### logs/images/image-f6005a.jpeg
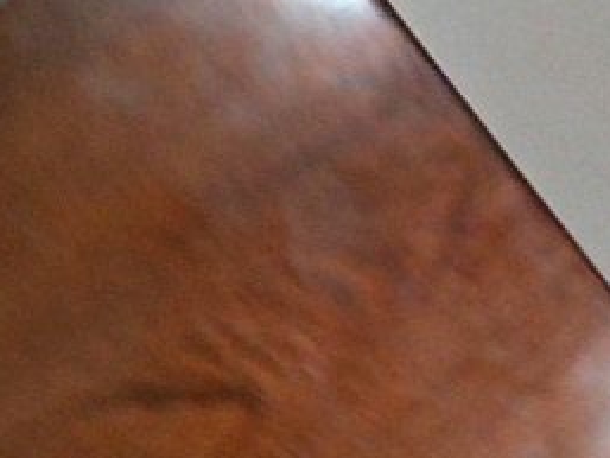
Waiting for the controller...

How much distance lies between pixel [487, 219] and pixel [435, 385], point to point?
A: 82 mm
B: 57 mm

B: 57 mm

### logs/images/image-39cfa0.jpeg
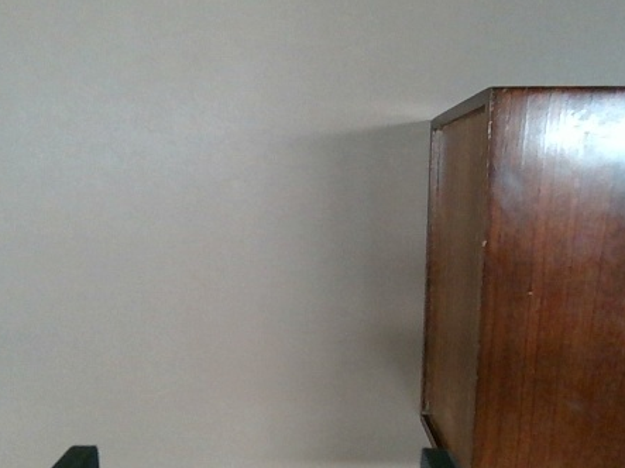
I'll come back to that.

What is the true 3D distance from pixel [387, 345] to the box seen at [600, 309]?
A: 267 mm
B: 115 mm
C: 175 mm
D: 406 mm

A: 267 mm

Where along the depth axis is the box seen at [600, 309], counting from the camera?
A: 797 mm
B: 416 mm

B: 416 mm

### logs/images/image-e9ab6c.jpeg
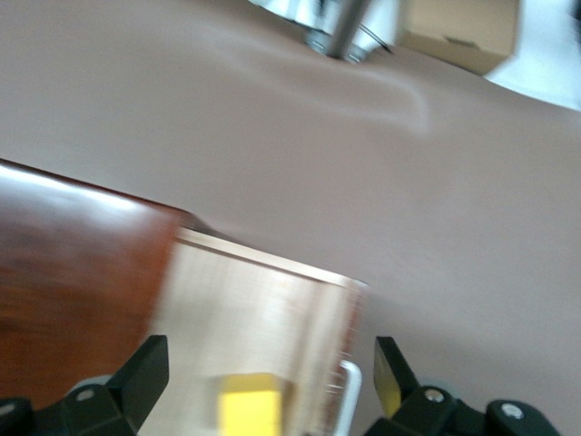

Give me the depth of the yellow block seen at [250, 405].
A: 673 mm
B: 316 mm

B: 316 mm

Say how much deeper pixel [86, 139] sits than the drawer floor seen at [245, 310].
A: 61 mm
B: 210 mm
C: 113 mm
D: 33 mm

C: 113 mm

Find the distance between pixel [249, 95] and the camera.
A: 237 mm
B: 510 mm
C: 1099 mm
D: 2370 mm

B: 510 mm

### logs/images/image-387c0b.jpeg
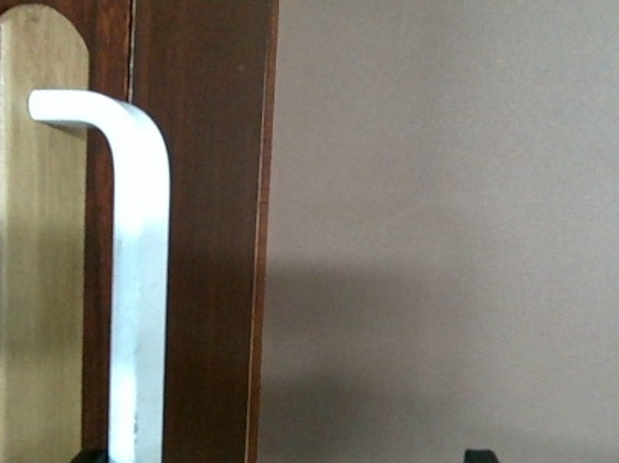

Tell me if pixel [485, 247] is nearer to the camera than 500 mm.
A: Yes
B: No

A: Yes

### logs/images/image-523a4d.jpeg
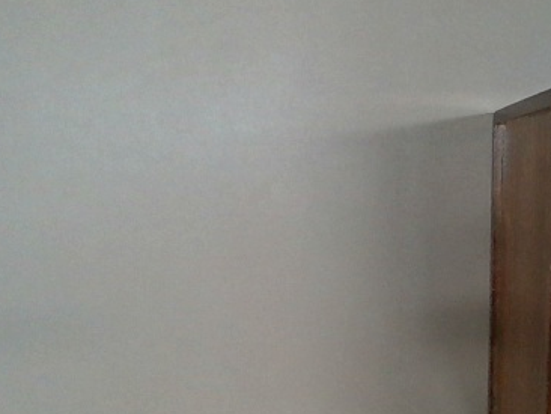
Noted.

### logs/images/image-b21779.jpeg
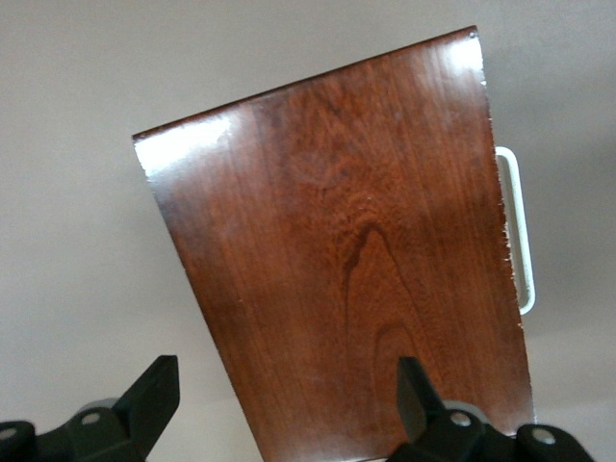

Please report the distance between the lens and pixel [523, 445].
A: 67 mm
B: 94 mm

B: 94 mm

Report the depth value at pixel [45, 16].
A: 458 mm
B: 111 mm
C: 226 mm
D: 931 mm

A: 458 mm

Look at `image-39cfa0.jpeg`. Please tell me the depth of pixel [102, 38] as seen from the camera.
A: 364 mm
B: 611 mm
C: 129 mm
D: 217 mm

B: 611 mm

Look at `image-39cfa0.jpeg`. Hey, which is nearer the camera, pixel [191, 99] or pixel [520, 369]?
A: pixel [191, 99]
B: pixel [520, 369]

B: pixel [520, 369]

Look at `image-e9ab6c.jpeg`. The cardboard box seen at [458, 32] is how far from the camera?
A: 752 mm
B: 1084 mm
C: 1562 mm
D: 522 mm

D: 522 mm

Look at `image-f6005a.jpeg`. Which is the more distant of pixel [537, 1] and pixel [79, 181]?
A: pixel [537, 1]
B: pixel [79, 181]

A: pixel [537, 1]

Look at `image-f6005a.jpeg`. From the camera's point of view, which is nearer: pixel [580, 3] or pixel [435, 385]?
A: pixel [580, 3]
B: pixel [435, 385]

B: pixel [435, 385]

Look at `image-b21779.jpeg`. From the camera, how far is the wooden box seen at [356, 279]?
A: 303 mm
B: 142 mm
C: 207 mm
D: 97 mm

A: 303 mm

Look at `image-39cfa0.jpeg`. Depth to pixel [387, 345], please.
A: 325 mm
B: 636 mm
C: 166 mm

B: 636 mm

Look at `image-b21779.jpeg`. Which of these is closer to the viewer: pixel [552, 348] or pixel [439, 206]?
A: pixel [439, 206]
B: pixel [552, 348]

A: pixel [439, 206]

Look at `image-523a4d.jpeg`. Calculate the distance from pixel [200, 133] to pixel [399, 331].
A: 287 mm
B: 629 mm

A: 287 mm

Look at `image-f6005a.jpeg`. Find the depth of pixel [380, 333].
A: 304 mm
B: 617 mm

A: 304 mm

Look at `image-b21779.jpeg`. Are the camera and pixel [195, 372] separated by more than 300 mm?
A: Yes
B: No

A: Yes

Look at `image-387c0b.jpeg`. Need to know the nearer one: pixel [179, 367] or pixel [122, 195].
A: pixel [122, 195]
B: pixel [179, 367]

A: pixel [122, 195]

